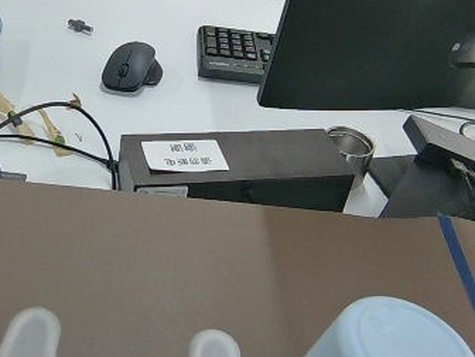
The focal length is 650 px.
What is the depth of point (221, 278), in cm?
47.4
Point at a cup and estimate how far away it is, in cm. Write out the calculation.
Pixel: (352, 143)
Edges: (344, 126), (366, 172)
Apparent size = √((366 − 344)² + (172 − 126)²) = 51 px
True size ≈ 5.8 cm
Distance from the camera = focal length × true size ÷ apparent size = 650 × 5.8 ÷ 51 = 73.9 cm
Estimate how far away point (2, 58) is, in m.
0.89
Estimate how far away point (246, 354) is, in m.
0.42
